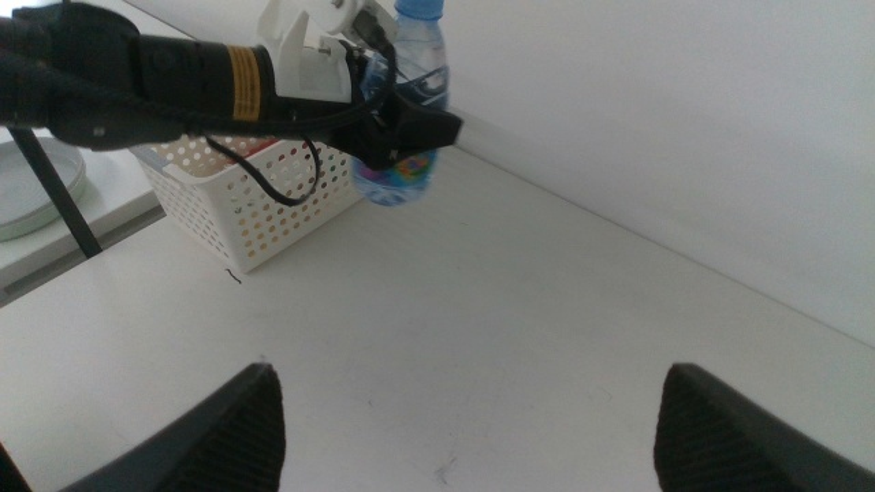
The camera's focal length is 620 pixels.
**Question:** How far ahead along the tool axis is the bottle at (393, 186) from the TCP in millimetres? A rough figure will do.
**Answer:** about 313 mm

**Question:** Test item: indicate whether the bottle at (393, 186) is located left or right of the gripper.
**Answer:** left

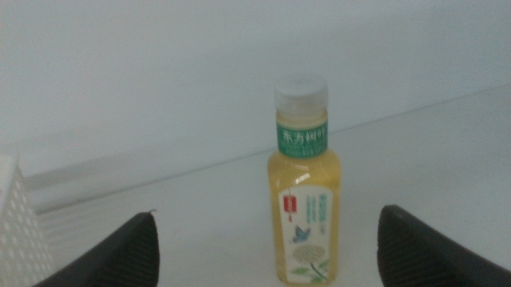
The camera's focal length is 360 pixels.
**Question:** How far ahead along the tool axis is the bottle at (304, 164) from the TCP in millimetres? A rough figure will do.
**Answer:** about 159 mm

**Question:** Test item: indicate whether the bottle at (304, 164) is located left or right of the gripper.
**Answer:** right

